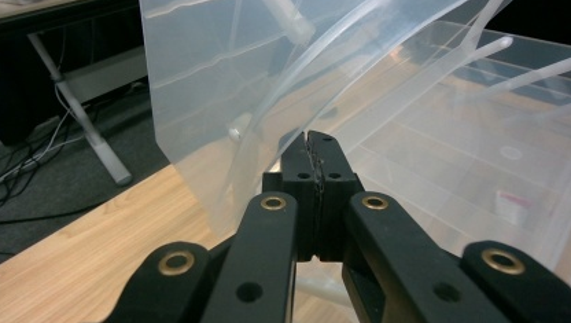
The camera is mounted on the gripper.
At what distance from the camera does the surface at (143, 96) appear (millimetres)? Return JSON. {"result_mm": 1877}
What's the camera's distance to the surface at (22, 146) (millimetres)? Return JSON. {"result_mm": 1562}
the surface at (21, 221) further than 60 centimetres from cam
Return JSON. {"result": true}
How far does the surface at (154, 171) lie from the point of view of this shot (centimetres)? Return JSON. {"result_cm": 139.0}
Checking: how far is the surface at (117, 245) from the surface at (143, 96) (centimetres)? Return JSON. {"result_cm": 176.7}
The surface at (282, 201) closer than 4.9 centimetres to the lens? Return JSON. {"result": false}
